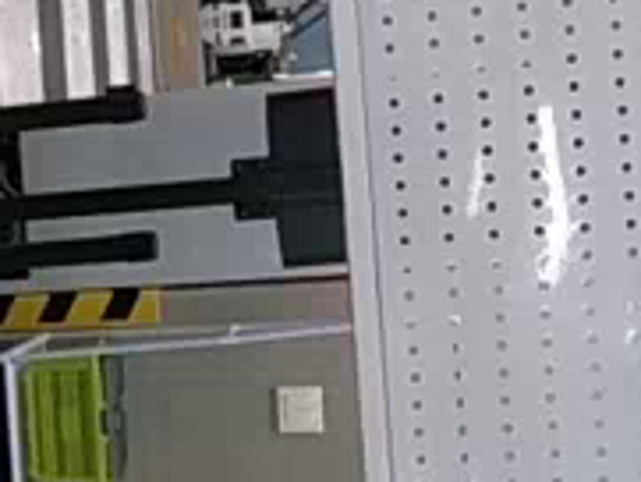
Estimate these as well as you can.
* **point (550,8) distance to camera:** 0.45 m.
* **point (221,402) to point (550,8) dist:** 1.82 m.
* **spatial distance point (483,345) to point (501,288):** 0.03 m.
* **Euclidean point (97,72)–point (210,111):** 1.85 m.
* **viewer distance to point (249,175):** 1.36 m.
